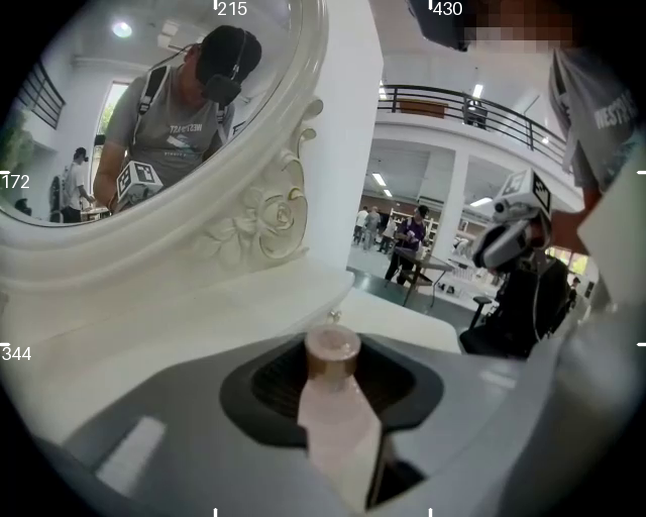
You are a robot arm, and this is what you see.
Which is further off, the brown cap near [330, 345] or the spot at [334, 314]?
spot at [334, 314]
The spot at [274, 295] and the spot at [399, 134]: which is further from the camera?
spot at [399, 134]
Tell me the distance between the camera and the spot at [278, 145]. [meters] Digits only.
0.179
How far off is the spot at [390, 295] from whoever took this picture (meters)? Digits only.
2.233
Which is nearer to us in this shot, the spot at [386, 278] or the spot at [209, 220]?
spot at [209, 220]
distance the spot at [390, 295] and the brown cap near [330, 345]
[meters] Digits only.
2.426
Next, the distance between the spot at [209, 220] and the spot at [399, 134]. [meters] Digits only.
2.926
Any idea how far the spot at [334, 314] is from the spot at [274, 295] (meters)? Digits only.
0.114
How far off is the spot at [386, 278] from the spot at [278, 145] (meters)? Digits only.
3.020
